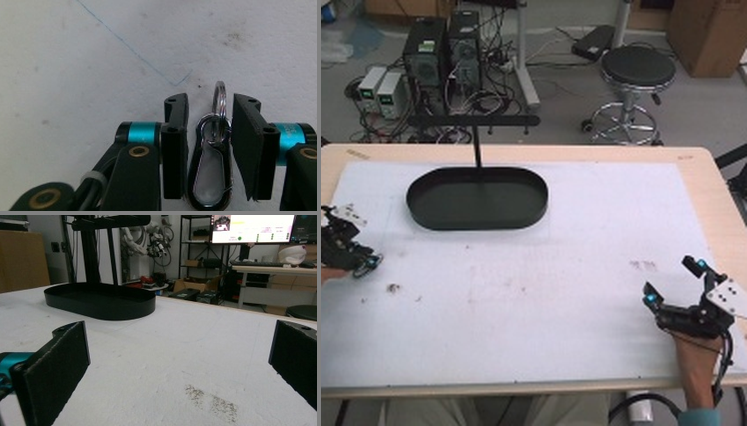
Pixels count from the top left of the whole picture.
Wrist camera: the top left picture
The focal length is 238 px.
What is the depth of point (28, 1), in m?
0.14
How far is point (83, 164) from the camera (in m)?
0.12
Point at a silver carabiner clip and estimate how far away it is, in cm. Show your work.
Location: (212, 136)
Edges: (194, 147), (229, 147)
Apparent size = 229 − 194 = 35 px
Actual size ≈ 1.5 cm
Distance from the camera = focal length × actual size / apparent size = 238 × 1.5 / 35 = 10.2 cm
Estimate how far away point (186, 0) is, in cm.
13.9
